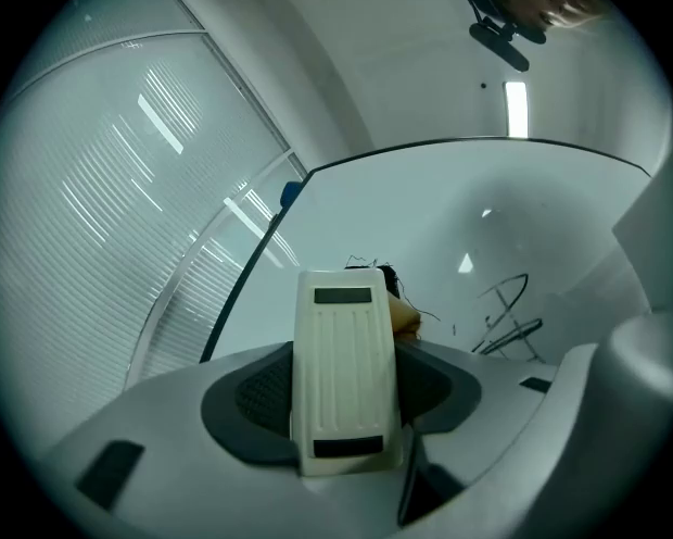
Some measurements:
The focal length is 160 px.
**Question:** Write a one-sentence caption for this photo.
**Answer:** A fisheye view past a pale ridged piece toward a glossy white board with dark scribbles.

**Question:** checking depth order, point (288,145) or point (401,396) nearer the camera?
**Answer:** point (401,396)

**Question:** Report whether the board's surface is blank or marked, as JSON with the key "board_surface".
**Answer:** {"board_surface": "marked"}

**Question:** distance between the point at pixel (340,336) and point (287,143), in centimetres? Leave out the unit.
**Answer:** 125.2

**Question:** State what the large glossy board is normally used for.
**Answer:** Writing and drawing with markers

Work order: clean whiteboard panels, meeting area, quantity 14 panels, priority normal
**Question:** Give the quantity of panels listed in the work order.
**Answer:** 14 panels

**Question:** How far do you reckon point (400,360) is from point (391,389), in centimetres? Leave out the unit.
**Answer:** 1.5

